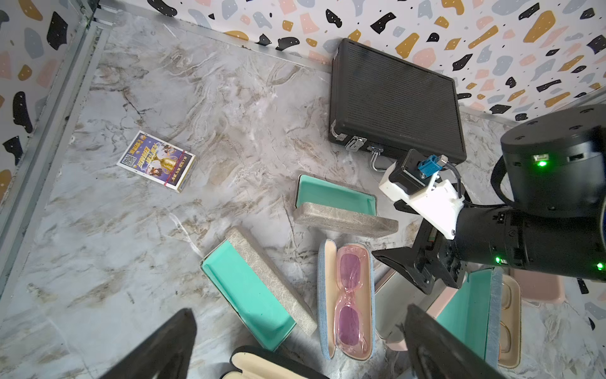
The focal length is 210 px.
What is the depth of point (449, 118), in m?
0.461
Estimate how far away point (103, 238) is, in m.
0.296
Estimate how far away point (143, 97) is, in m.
0.361
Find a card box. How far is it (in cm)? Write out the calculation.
Position in the image: (157, 160)
Endpoints: (148, 178), (165, 141)
Size in pixels = sqrt((165 - 148)**2 + (178 - 141)**2) = 41 px
True size ~ 5.8 cm
Depth = focal length * true size / size in pixels = 210 * 5.8 / 41 = 29.7 cm
